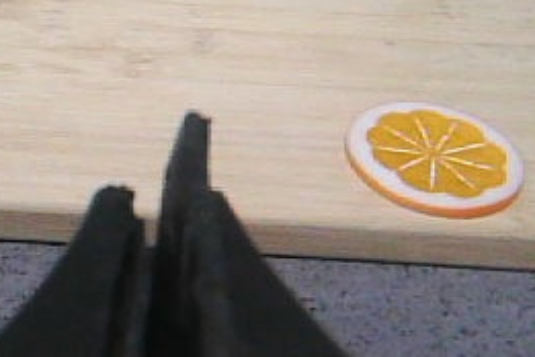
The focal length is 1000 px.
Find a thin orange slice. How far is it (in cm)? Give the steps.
Pixel: (435, 159)
Edges: (348, 130), (521, 188)
Apparent size = sqrt((521 - 348)^2 + (188 - 130)^2) = 182 px
True size: about 5.9 cm
Distance from the camera = focal length * true size / apparent size = 1000 * 5.9 / 182 = 32.4 cm
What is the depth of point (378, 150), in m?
0.342
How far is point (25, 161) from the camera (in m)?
0.336
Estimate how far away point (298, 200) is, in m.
0.326
